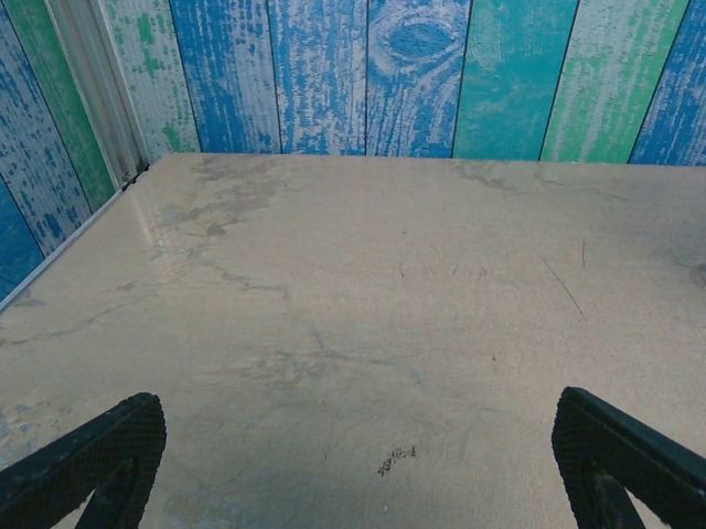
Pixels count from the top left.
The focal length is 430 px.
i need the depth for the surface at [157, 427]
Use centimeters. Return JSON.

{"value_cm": 9.4}

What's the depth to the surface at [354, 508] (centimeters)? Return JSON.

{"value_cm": 18.3}

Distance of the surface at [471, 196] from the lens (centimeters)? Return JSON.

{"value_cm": 39.4}

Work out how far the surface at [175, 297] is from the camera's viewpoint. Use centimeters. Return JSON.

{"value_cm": 28.9}

